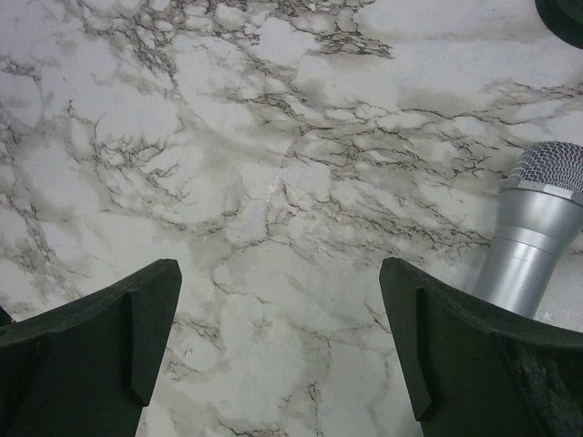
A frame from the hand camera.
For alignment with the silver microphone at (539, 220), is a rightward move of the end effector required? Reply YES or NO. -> YES
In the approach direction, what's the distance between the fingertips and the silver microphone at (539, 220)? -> ~4 cm
